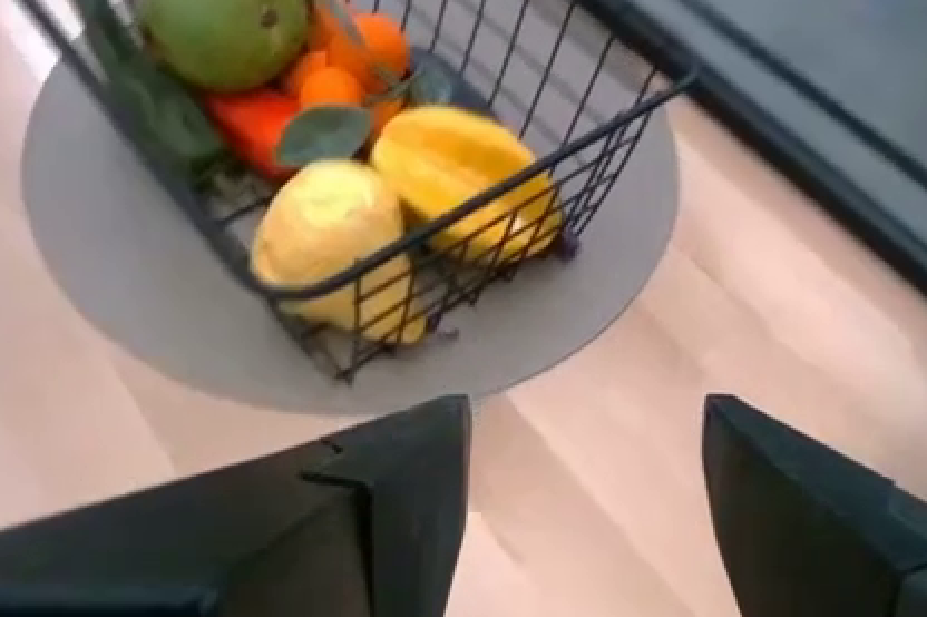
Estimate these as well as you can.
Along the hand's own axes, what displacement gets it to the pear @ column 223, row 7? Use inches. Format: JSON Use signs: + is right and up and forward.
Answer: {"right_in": -6, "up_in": 3, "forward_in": 11}
